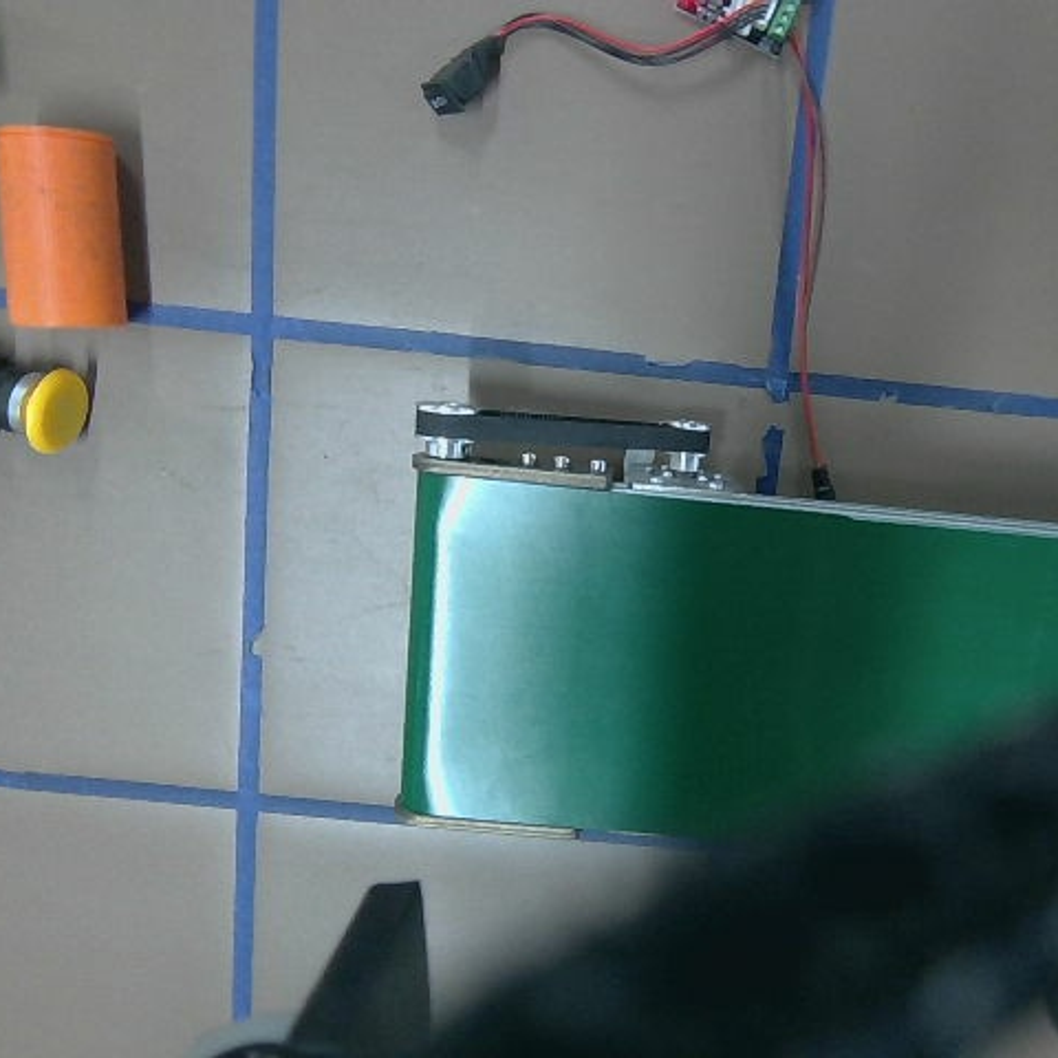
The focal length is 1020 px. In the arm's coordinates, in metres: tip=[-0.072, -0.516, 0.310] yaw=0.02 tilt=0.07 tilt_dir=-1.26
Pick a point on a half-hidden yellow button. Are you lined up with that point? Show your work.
Half-hidden yellow button: at (56, 406)
Going straight down, the gripper lands at: (669, 561)
Offset right in the picture ≈ -0.272 m
Offset up in the picture ≈ 0.066 m
Picture right, in the arm's axes = (cos(yaw), sin(yaw)) = (cos(0.02), sin(0.02)) = (1.000, 0.020)
Picture up, in the arm's axes = (-sin(yaw), cos(yaw)) = (-0.020, 1.000)
Move = offset right · picture right + offset up · picture up = -0.272 · (1.000, 0.020) + 0.066 · (-0.020, 1.000) = (-0.273, 0.061) m
Goal = tip + move = (-0.072, -0.516) + (-0.273, 0.061) = (-0.345, -0.455) m
Length of the move = √((-0.273)² + 0.061²) = 0.280 m
Lined up (within 0.02 m)? 0.280 ≥ 0.02, so no
